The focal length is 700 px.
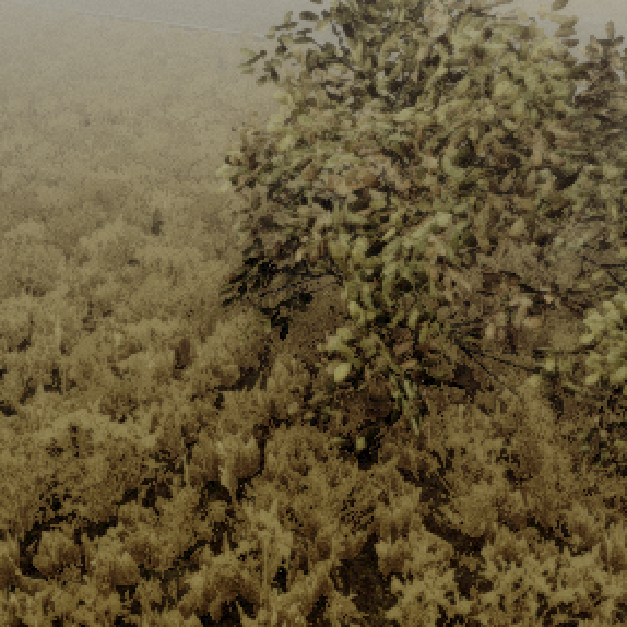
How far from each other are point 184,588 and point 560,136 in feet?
13.9

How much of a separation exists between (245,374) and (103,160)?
18.7 feet

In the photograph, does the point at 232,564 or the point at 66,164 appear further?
the point at 66,164

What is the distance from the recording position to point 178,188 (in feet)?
34.0

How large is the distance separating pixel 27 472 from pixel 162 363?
1.78 m

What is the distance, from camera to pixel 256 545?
16.7ft

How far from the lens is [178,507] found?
4923mm

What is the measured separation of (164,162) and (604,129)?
22.7 ft

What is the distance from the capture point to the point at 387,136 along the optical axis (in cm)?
519

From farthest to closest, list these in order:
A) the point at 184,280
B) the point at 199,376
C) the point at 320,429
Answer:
1. the point at 184,280
2. the point at 199,376
3. the point at 320,429

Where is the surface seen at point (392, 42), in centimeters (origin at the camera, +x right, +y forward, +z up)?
(63, 564, 225)

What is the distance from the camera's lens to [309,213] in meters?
5.63

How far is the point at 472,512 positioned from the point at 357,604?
3.31 ft

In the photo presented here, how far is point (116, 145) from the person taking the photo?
39.8 ft

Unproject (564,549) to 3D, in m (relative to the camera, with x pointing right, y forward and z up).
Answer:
(1.54, 4.83, -1.44)

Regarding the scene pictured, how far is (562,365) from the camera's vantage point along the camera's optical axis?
20.4 ft

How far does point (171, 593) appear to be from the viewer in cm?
490

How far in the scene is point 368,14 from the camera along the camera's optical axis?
5577mm

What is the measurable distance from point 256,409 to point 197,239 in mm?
3193

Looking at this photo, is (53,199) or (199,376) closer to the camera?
(199,376)

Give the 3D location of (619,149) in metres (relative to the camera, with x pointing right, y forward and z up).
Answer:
(2.90, 6.96, 1.62)

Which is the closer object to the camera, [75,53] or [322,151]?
[322,151]

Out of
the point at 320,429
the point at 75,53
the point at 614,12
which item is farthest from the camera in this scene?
the point at 614,12
